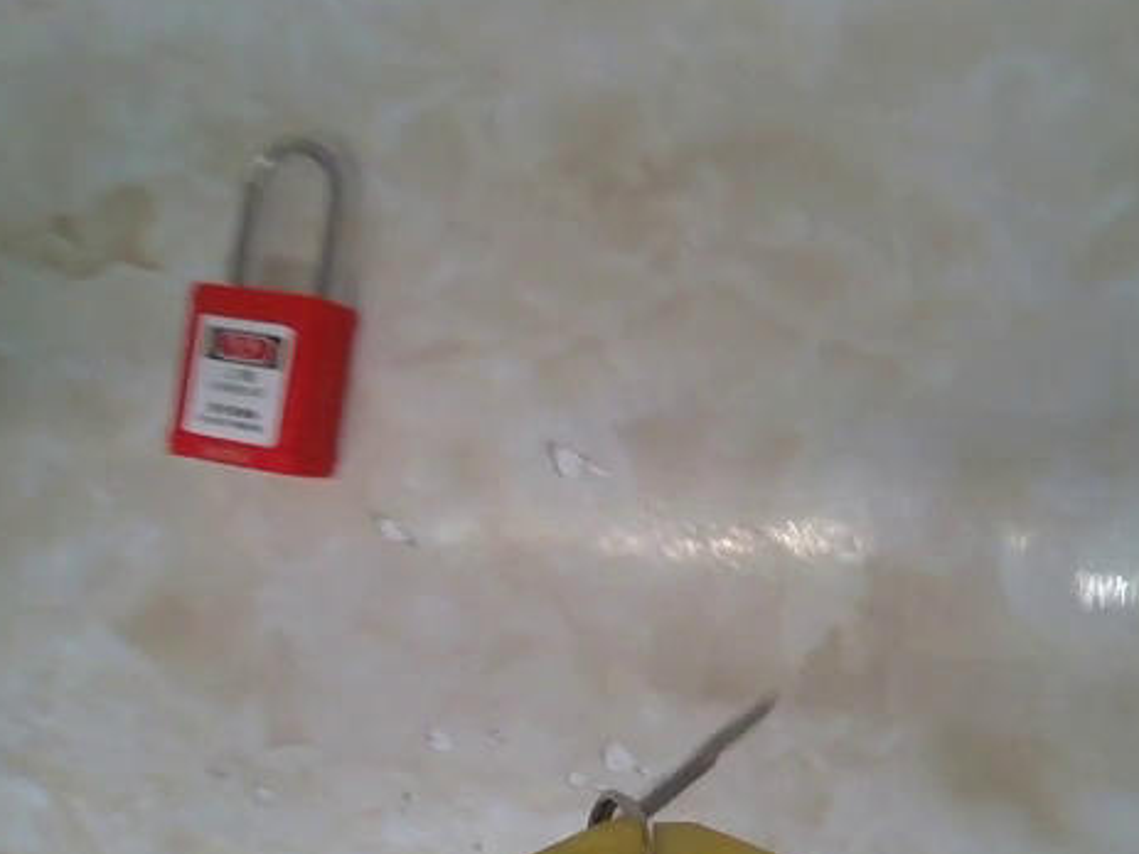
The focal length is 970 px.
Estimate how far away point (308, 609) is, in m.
0.257
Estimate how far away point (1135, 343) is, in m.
0.203
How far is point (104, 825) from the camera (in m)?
0.274
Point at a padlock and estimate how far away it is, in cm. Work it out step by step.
Position in the image: (261, 375)
Endpoints: (194, 291), (354, 315)
Apparent size = √((354 − 194)² + (315 − 291)²) = 162 px
Physical size ≈ 4.1 cm
Distance = focal length × physical size / apparent size = 970 × 4.1 / 162 = 24.5 cm
